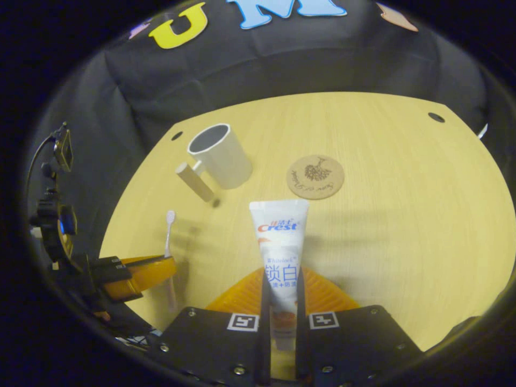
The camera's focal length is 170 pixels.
**Would you mind estimating how wide the round coaster seen at (x=315, y=172) is (centimeters)? Just the number.**
8.6

**Tell me the distance from the viewpoint to the toothpaste seen at (x=279, y=215). Report lengths in centimeters. Just the number.**
11.9

**Hey, which is nearer the camera, the round coaster seen at (x=315, y=172) or the pale wooden handle seen at (x=186, y=173)?**
pale wooden handle

**how far between the pale wooden handle seen at (x=186, y=173) and the round coaster seen at (x=315, y=172)
Report lengths in centimeters. Just the number.**
18.1

